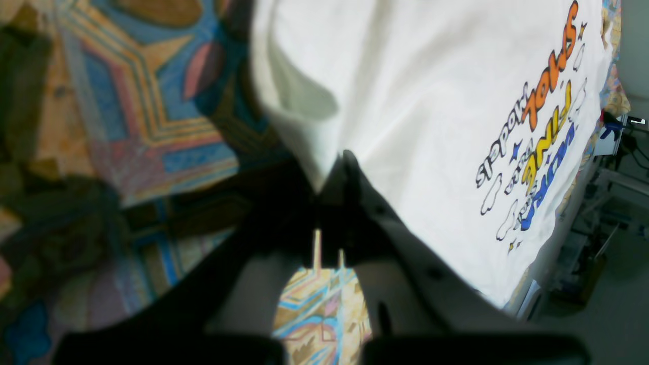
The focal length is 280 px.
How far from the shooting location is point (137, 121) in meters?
0.070

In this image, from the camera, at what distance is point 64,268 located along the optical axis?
0.071 meters

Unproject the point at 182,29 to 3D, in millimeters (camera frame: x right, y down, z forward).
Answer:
(-38, -41, 71)

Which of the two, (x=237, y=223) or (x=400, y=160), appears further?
(x=400, y=160)

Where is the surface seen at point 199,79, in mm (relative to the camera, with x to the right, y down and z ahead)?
(-37, -30, 77)

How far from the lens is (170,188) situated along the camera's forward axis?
0.081m

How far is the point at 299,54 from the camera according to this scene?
0.090m

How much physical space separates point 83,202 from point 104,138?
17mm

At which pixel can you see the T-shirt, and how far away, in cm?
(431, 101), 14.8 cm

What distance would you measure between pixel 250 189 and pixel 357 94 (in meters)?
0.057

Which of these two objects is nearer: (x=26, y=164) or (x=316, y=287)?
(x=26, y=164)

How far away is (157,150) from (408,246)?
7.3 cm

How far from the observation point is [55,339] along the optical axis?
0.074m

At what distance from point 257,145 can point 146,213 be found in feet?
0.127

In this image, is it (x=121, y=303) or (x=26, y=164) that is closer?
(x=26, y=164)

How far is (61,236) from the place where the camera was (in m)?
0.068

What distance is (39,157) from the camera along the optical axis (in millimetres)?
62

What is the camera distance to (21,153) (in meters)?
0.060
